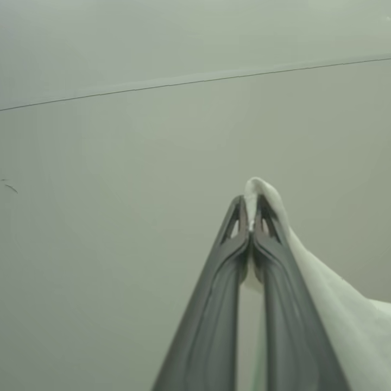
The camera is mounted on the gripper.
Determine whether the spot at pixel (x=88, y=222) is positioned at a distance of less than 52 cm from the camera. yep
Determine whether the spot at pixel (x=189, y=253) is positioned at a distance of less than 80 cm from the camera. yep
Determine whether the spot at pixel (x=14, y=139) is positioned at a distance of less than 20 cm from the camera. nope
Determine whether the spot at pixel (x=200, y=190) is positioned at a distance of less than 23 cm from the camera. nope
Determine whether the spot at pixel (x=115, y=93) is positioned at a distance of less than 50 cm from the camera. yep
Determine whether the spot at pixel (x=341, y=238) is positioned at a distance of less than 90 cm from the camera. yep
